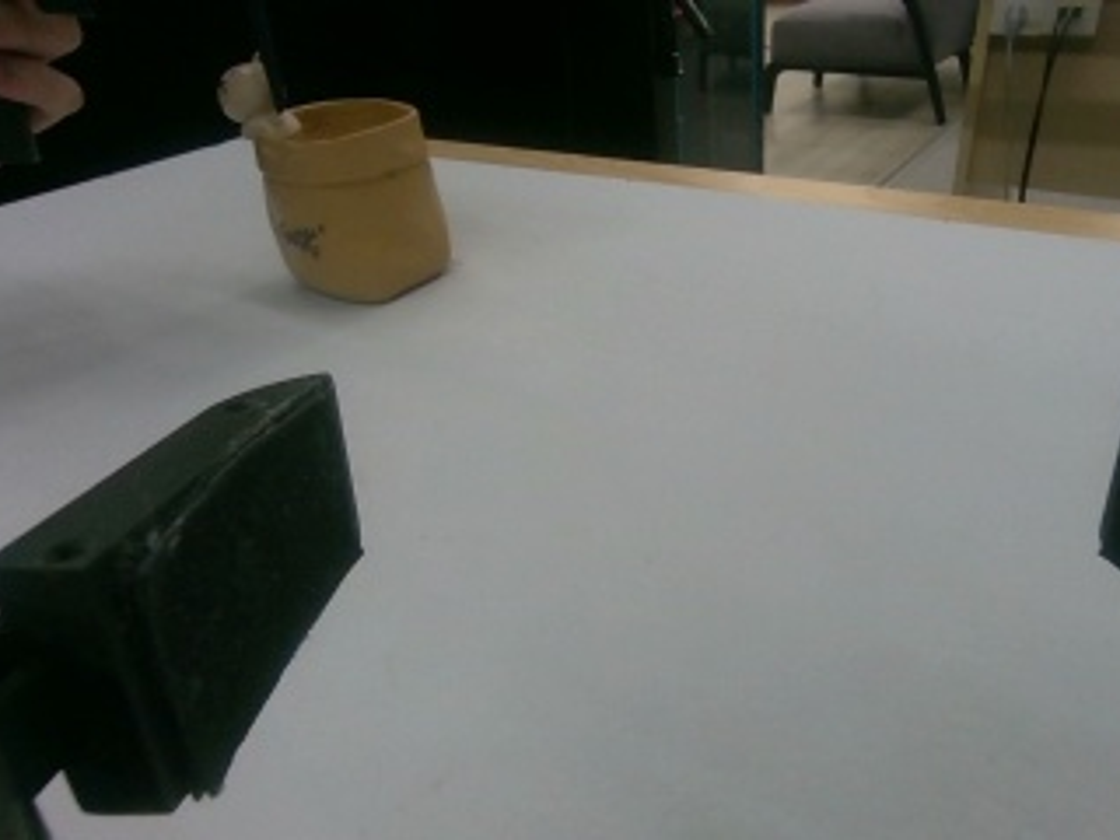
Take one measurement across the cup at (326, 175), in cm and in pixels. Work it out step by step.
Physical span ≈ 7.6 cm
Edges: (266, 200), (422, 137)
Span in pixels = √((422 - 266)² + (200 - 137)²) = 168 px
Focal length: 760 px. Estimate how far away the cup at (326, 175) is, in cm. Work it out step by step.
Depth = focal length · physical span / span in pixels = 760 · 7.6 / 168 = 34.4 cm
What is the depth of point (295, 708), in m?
0.179
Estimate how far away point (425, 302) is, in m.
0.360
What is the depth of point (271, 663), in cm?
7.4
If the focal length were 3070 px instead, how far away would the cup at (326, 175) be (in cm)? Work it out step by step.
Depth = focal length · physical span / span in pixels = 3070 · 7.6 / 168 = 138.9 cm
